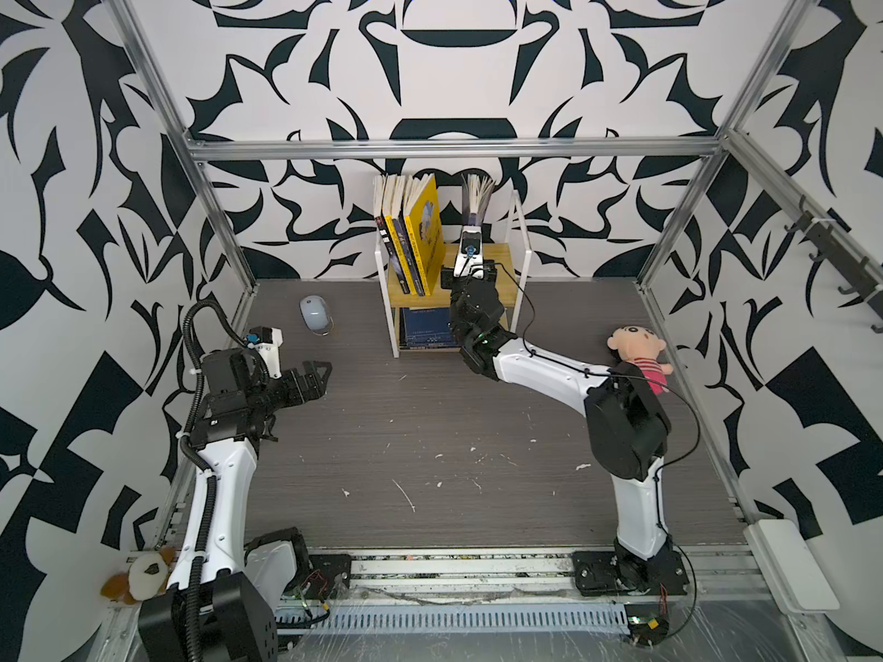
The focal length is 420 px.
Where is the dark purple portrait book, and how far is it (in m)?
(399, 220), 0.774 m
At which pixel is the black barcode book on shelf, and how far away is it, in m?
(383, 224), 0.782 m
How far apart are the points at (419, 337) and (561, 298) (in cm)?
52.2
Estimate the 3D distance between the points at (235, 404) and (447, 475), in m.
0.466
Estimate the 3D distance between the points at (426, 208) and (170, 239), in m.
0.574
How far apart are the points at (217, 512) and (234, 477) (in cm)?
4.7
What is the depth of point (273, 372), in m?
0.711
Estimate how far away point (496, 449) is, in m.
0.916
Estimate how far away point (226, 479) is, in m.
0.494
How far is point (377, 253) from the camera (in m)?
0.790
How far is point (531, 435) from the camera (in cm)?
94.3
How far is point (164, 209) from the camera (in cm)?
90.1
